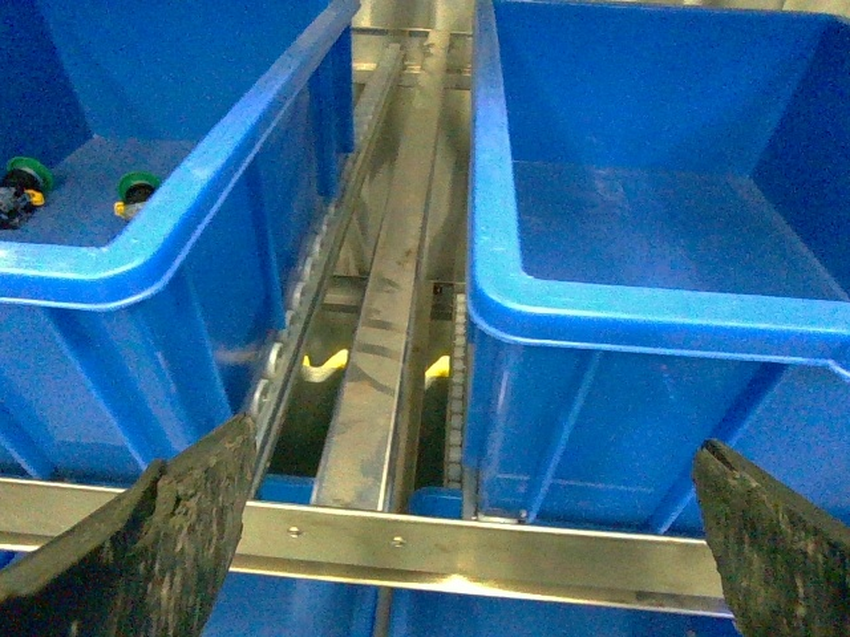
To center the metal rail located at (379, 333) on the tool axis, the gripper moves 4 centimetres left and 12 centimetres down.
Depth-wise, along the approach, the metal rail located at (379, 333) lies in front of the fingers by 24 centimetres.
